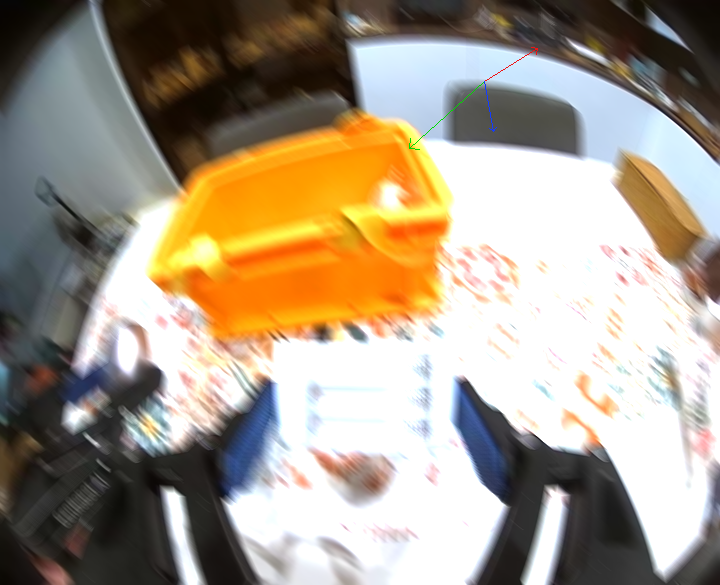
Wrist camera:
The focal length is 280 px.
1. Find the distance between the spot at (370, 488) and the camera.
Somewhere near 22.7 centimetres.
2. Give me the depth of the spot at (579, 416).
Approximately 22.2 centimetres.
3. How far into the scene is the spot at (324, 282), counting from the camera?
About 26.6 centimetres from the camera.
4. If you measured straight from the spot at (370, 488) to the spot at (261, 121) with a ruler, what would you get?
I'd say 73.1 centimetres.
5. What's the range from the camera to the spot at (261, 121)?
It's roughly 51.8 centimetres from the lens.
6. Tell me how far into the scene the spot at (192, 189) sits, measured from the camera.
Depth: 28.6 centimetres.
